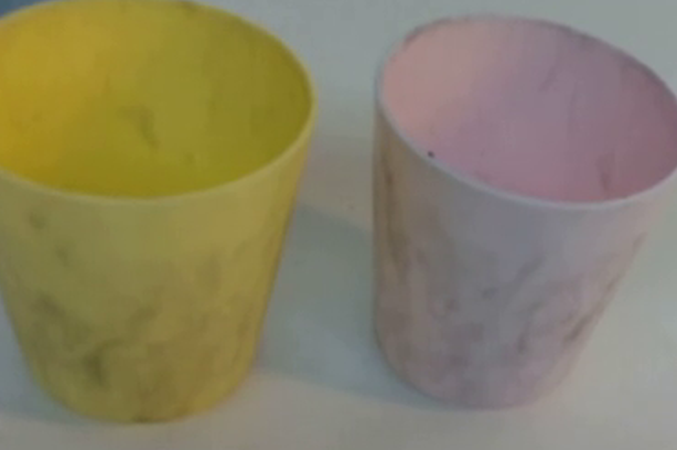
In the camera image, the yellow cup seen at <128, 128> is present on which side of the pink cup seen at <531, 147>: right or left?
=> left
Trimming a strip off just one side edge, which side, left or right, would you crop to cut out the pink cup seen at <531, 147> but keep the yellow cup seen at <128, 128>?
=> right
